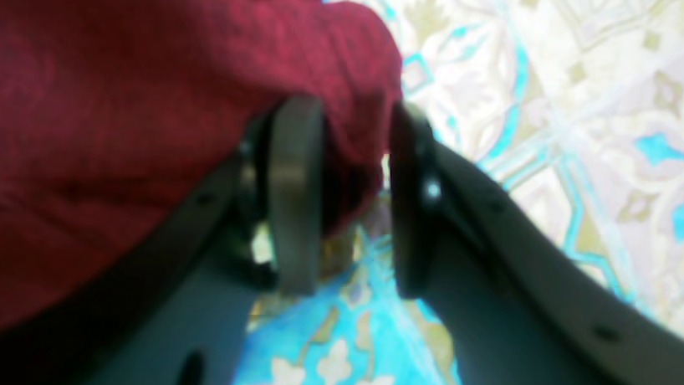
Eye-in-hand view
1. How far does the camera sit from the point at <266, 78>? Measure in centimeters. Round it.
14
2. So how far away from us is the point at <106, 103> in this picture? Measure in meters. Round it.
0.13
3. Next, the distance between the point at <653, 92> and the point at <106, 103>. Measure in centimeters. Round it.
19
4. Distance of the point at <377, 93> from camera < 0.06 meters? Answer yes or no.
no
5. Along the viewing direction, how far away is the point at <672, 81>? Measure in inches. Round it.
7
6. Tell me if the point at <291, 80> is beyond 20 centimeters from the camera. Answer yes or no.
no
